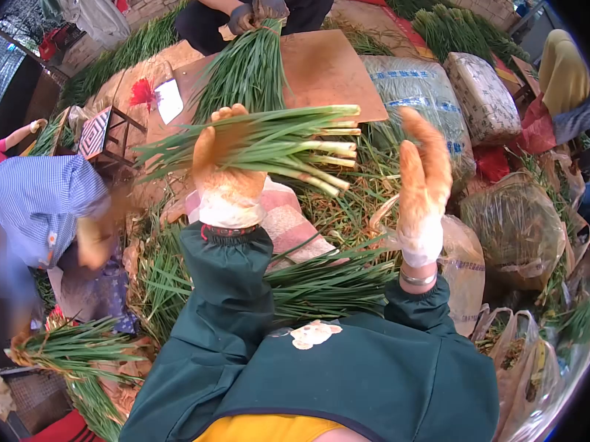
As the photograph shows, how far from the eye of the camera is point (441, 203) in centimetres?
20.3

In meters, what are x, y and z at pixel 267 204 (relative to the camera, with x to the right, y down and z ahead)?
(-0.051, -0.031, 0.417)

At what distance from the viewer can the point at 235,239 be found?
0.776 ft

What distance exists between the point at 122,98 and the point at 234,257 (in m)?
1.661

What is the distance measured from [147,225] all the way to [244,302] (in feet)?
3.004

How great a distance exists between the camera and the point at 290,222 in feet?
1.385

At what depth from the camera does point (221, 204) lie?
22.7cm

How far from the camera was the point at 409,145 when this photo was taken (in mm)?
194

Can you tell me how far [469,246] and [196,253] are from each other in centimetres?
64.7

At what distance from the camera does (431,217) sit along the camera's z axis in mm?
212

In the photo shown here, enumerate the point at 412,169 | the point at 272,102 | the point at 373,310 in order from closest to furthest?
the point at 412,169 → the point at 373,310 → the point at 272,102

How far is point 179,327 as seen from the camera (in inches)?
10.68

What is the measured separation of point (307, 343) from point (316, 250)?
210 millimetres

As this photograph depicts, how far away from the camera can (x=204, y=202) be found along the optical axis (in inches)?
8.91

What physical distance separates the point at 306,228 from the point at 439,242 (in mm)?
261

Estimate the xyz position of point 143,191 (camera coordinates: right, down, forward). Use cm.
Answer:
(-76.1, -15.1, 95.0)

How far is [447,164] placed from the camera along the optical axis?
0.198 metres

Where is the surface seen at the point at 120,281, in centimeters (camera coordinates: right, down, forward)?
(-68.2, 24.3, 67.5)

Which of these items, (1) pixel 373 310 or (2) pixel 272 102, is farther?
(2) pixel 272 102

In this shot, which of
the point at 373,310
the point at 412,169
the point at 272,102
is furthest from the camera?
the point at 272,102

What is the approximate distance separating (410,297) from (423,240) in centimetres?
11.0
